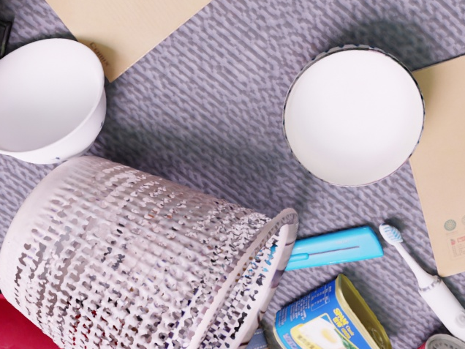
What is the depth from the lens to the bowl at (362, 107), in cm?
57.4
